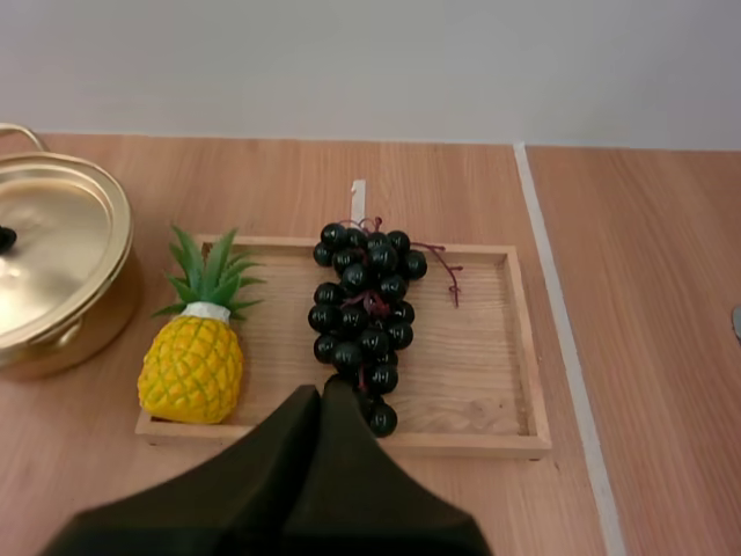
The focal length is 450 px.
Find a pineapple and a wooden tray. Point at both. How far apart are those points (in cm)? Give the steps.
Pineapple: pixel (191, 373), depth ~ 26.4 cm
Wooden tray: pixel (467, 399), depth ~ 31.0 cm
Offset in the image plane ~ 17.4 cm
Depth offset = 31.0 - 26.4 = 4.6 cm
Distance = sqrt(offset in the image plane**2 + depth offset**2) = sqrt(17.4**2 + 4.6**2) = 18.0 cm
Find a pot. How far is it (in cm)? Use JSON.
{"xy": [71, 272], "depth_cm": 29.9}
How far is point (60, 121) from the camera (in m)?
0.443
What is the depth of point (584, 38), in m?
0.381
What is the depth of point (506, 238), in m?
0.400
